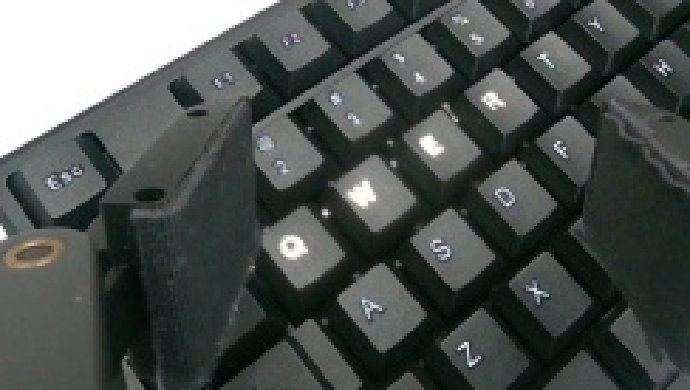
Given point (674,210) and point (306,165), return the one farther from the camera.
point (306,165)
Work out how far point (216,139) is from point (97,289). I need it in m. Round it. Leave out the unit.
0.03
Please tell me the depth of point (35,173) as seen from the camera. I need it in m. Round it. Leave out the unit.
0.12
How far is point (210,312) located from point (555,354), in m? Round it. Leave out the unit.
0.07
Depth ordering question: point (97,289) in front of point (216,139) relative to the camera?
yes
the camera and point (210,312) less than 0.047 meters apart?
no
